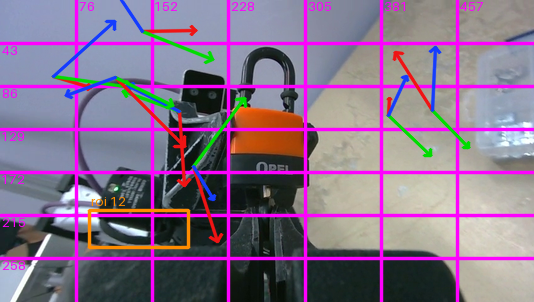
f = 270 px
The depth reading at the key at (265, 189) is 14.1 centimetres.
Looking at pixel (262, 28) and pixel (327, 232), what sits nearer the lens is pixel (327, 232).
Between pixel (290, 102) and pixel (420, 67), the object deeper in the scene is pixel (420, 67).
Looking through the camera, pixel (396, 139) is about 43.2 centimetres away.
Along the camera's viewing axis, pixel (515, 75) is 29.4 centimetres out.
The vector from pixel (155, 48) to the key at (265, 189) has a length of 52.0 centimetres.
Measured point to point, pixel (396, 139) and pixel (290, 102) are 32.5 centimetres apart.
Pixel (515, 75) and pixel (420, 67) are 16.9 centimetres apart.
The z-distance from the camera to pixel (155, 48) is 54.5 centimetres.
